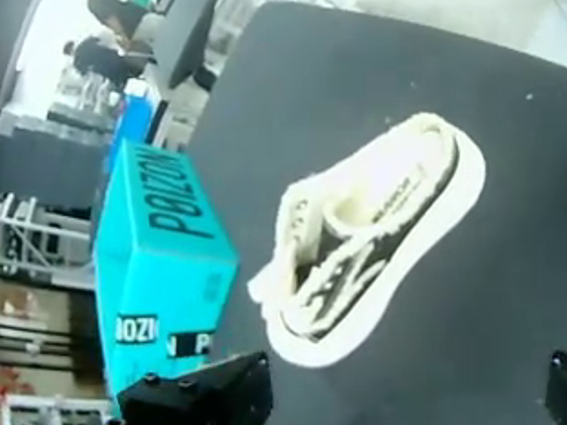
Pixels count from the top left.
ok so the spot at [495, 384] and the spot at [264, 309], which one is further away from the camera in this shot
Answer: Probably the spot at [264, 309].
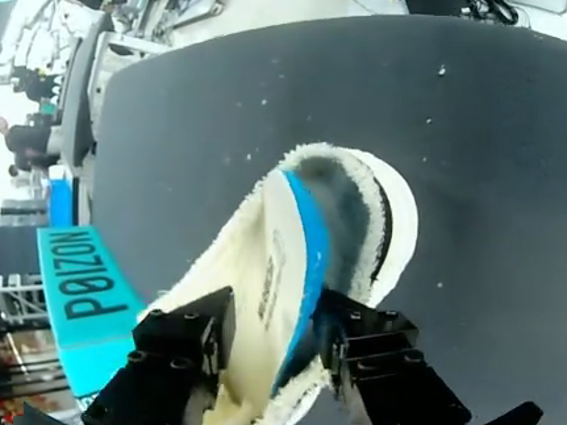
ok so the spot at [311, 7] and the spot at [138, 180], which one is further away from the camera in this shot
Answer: Probably the spot at [311, 7].
